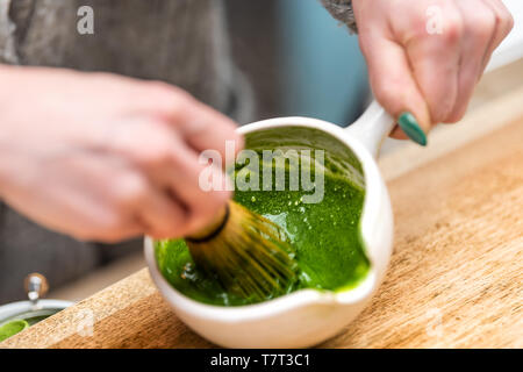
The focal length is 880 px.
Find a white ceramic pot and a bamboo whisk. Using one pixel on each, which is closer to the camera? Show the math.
White ceramic pot: pixel (303, 305), depth ~ 43.3 cm
Bamboo whisk: pixel (245, 254), depth ~ 48.0 cm
Comparison: 43.3 < 48.0
Closer to the camera: white ceramic pot
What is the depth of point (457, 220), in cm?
57.9
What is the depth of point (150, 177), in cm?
39.0
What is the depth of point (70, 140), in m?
0.39
